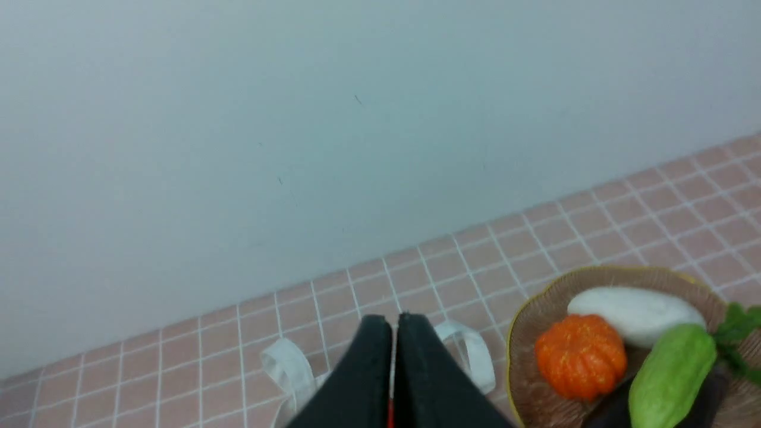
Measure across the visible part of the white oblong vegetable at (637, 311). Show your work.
Actual size ≈ 5.6 cm
Endpoints: (631, 344), (642, 289)
Size in pixels = √((642 - 631)² + (344 - 289)²) = 56 px
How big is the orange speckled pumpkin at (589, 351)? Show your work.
Actual size ≈ 7.7 cm
Endpoints: (550, 384), (615, 330)
Size in pixels = √((615 - 550)² + (384 - 330)²) = 85 px
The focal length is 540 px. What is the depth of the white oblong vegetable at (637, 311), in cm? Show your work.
Distance from the camera = focal length × actual size / size in pixels = 540 × 5.6 / 56 = 54.0 cm
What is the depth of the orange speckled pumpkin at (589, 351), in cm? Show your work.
Distance from the camera = focal length × actual size / size in pixels = 540 × 7.7 / 85 = 48.9 cm
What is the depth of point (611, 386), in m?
0.477
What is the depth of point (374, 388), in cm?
8.4
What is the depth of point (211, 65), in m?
0.432
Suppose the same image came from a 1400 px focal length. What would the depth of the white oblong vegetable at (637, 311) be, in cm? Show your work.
Distance from the camera = focal length × actual size / size in pixels = 1400 × 5.6 / 56 = 140.0 cm
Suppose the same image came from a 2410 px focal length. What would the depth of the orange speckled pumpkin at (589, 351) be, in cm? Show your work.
Distance from the camera = focal length × actual size / size in pixels = 2410 × 7.7 / 85 = 218.3 cm
